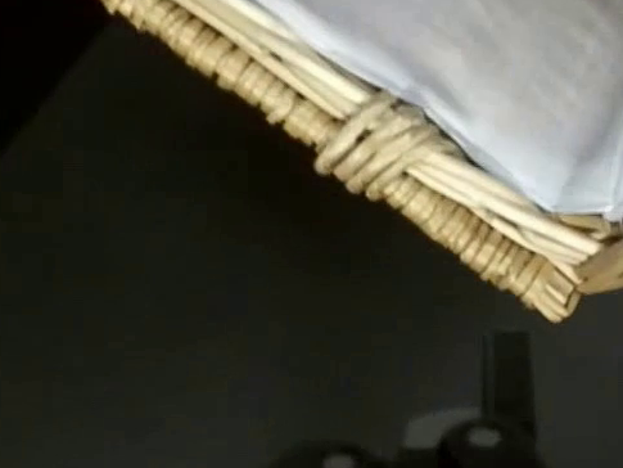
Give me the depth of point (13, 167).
1707mm
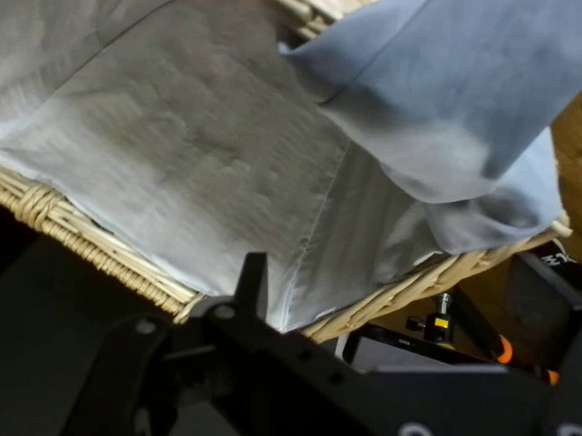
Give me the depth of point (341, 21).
192mm
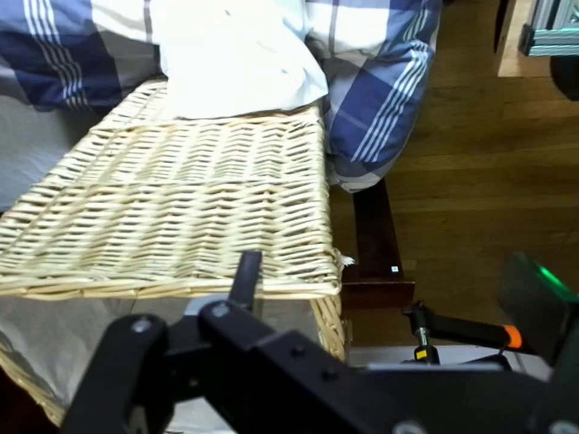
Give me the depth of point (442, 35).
1309mm
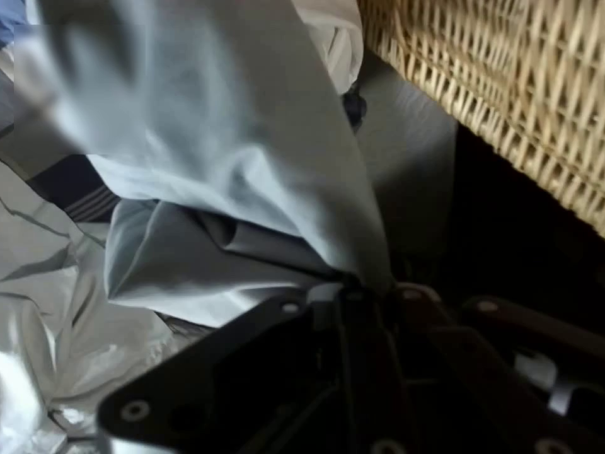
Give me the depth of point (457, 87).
451mm
